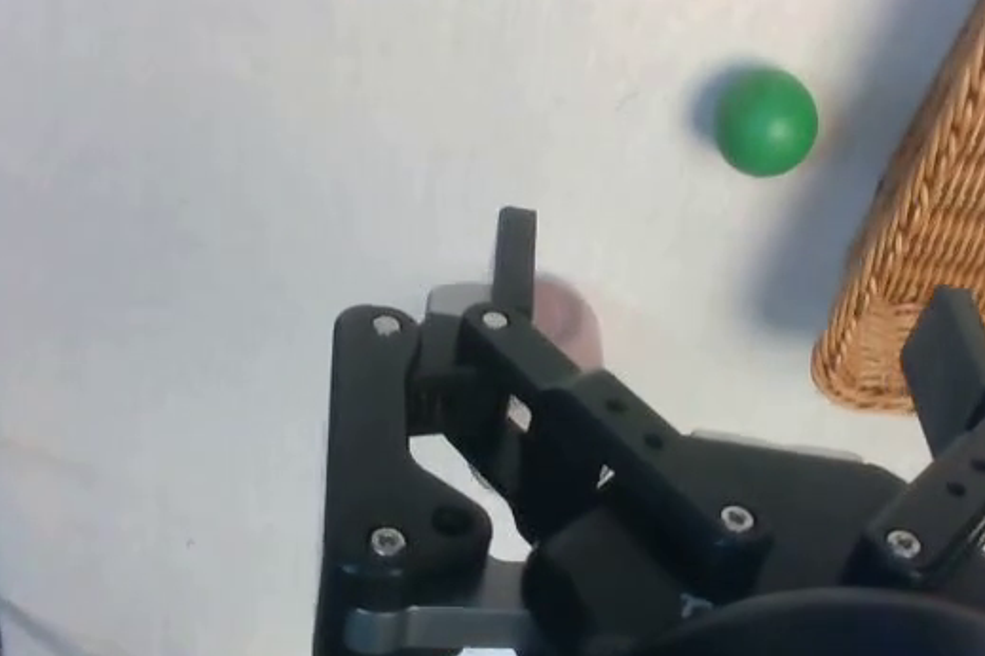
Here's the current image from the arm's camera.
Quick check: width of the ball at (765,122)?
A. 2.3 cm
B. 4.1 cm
B.
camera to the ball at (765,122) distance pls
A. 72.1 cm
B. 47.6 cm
B.
